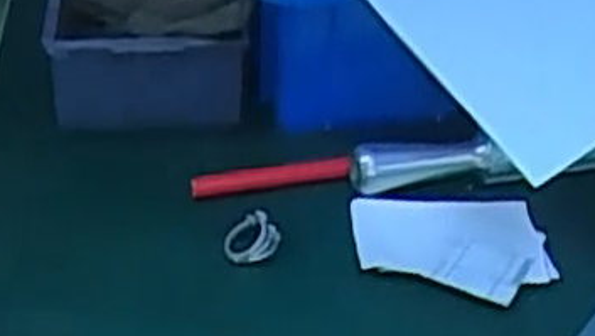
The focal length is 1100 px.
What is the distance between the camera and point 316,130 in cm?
53.9

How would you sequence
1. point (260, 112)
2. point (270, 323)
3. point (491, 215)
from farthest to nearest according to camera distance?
point (260, 112)
point (491, 215)
point (270, 323)

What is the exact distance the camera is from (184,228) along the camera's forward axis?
0.488 metres

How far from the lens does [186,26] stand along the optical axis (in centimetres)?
52.4

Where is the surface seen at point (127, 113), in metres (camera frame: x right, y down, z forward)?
(-0.089, -0.028, 0.575)

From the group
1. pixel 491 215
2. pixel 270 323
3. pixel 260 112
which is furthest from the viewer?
pixel 260 112

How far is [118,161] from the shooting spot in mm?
550

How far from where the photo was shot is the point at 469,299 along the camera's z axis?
449 mm

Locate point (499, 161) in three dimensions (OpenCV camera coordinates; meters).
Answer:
(0.090, -0.003, 0.497)

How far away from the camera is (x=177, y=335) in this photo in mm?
430

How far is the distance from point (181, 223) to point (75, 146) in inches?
4.46

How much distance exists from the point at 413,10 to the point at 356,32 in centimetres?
20.7

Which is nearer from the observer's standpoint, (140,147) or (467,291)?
(467,291)

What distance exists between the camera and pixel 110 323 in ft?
1.438

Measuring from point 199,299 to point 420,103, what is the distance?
0.152 metres

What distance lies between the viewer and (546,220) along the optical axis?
0.482m

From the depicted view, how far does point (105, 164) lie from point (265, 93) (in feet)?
0.307

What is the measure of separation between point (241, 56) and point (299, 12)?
0.133 ft

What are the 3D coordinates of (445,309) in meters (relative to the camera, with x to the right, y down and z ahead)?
(0.059, 0.056, 0.446)

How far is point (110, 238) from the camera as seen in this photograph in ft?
1.601

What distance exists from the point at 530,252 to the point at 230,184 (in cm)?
13.5

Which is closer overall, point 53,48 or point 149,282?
point 149,282

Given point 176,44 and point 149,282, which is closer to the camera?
point 149,282
